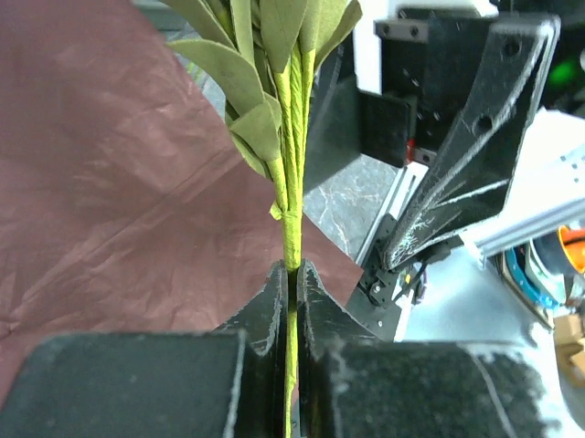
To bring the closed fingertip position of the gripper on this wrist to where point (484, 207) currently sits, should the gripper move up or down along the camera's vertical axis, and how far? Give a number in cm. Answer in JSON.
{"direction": "up", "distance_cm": 2.6}

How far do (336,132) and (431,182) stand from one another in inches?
3.64

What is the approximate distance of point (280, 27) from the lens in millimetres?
95

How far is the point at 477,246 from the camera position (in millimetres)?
871

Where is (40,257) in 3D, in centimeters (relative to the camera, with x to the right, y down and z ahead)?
(-23.3, 3.4, 32.1)

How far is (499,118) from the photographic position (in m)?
0.16

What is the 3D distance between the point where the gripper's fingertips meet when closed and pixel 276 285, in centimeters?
3.8

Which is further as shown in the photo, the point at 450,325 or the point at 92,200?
the point at 450,325

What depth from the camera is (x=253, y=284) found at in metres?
0.44

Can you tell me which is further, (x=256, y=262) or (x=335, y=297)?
(x=335, y=297)

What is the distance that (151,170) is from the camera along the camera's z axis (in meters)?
0.42

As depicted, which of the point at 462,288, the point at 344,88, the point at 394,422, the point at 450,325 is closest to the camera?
the point at 394,422

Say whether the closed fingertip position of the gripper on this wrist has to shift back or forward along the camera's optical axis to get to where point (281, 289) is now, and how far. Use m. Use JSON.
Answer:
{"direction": "back", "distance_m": 0.040}

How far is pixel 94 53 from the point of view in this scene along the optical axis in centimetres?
41.3

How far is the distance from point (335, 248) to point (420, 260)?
136 millimetres

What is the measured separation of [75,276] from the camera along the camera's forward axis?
1.084 ft

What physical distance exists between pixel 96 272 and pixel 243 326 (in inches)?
12.63

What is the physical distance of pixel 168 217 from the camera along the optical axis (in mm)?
416

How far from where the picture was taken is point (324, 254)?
1.689ft

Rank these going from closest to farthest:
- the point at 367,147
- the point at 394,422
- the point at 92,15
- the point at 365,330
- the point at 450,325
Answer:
1. the point at 394,422
2. the point at 365,330
3. the point at 367,147
4. the point at 92,15
5. the point at 450,325

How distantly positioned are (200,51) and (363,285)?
1.640 feet

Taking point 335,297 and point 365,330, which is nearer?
point 365,330

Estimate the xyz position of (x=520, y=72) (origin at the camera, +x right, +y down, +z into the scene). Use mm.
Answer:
(96, -64, 152)

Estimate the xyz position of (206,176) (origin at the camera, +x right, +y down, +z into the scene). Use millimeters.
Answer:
(-119, -57, 463)

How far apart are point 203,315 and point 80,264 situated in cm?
13.1

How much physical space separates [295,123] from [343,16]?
0.117 feet

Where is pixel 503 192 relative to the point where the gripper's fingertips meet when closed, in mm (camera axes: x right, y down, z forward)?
(114, -34, 44)
